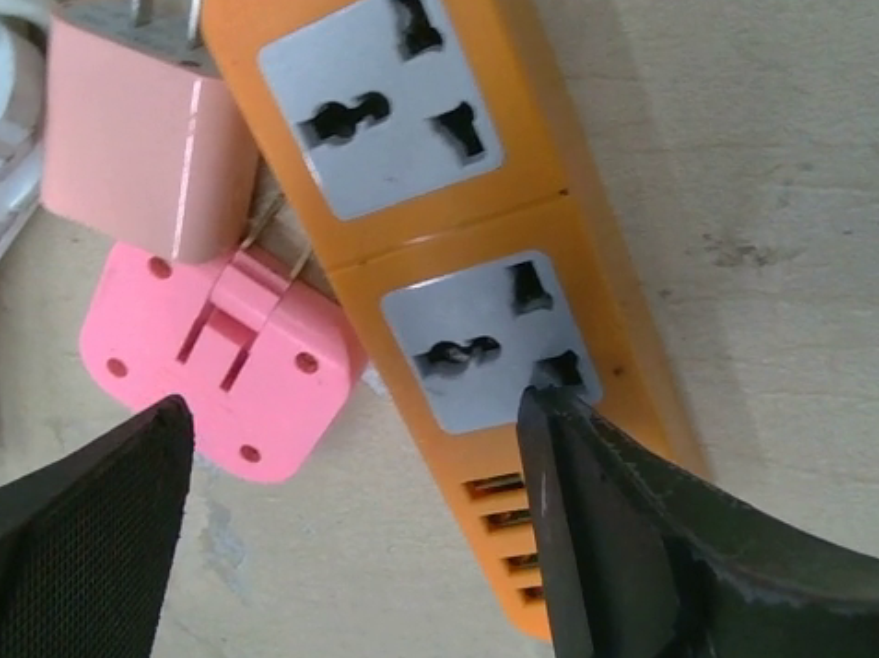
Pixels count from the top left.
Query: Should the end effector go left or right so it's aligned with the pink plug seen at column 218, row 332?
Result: left
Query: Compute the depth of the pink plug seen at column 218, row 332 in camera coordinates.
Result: 184mm
